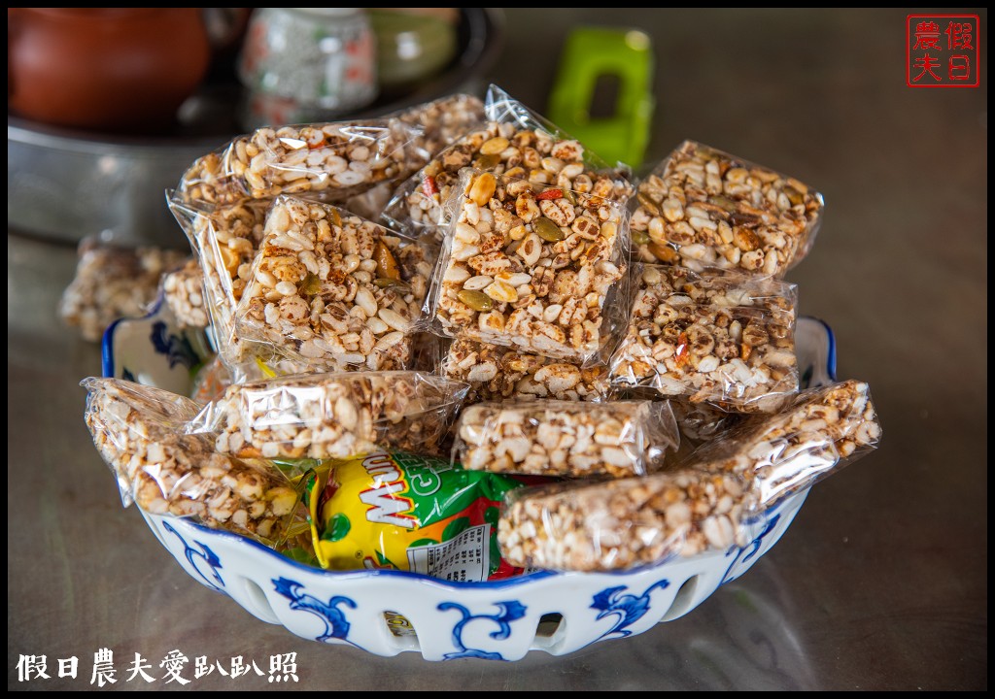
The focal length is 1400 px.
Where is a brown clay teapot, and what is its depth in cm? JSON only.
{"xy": [105, 64], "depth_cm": 64.3}
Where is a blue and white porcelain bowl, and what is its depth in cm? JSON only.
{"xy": [422, 595], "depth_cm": 42.5}
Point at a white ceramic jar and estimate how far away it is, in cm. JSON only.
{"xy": [306, 65], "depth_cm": 68.5}
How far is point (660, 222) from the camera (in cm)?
48.3
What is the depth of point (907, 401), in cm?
62.4
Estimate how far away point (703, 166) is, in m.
0.51
